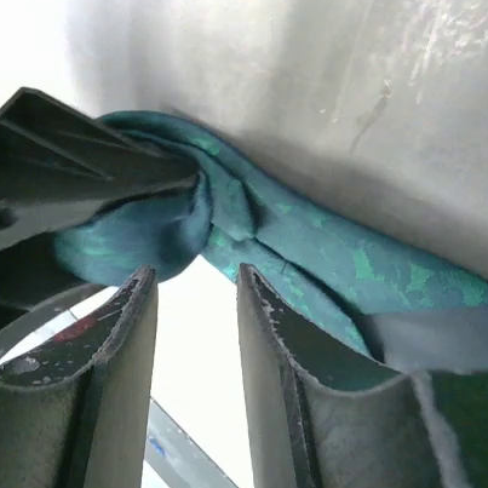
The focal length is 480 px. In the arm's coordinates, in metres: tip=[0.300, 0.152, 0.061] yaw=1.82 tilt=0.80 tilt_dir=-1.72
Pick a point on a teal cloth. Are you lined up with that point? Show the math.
Teal cloth: at (334, 269)
Spot straight below the gripper: (283, 215)
Gap right in the image ≈ 0.025 m
Gap up in the image ≈ -0.012 m
Image right, in the arm's axes = (cos(yaw), sin(yaw)) = (cos(1.82), sin(1.82)) = (-0.247, 0.969)
Image up, in the arm's axes = (-sin(yaw), cos(yaw)) = (-0.969, -0.247)
Move = gap right × image right + gap up × image up = 0.025 × (-0.247, 0.969) + (-0.012) × (-0.969, -0.247) = (0.005, 0.027) m
Target = tip + move = (0.300, 0.152) + (0.005, 0.027) = (0.305, 0.179) m
Distance to move = √(0.005² + 0.027²) = 0.027 m
Lined up (within 0.02 m)? 0.027 ≥ 0.02, so no
